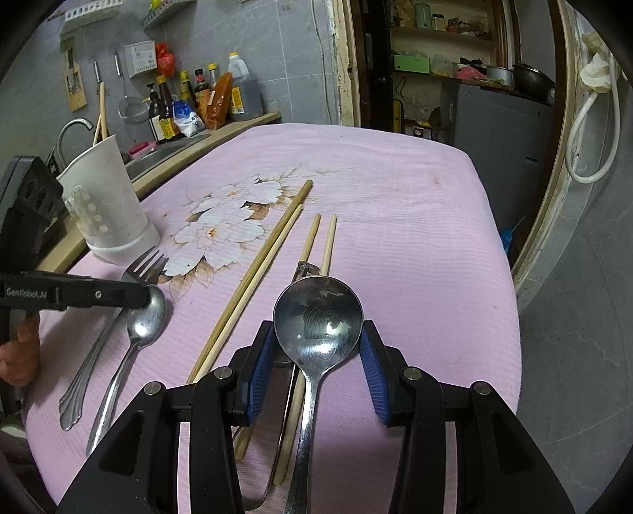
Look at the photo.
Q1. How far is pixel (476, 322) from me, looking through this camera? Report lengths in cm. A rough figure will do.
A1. Pixel (476, 322) sits about 12 cm away.

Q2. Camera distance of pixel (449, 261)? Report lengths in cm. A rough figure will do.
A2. Estimated at 15 cm.

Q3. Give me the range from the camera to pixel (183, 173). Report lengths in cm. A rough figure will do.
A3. That's 37 cm.

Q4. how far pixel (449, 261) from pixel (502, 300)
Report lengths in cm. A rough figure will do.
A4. Approximately 5 cm.

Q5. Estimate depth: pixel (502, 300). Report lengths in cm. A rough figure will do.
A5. Looks like 12 cm.

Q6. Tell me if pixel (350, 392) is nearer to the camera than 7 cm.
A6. no

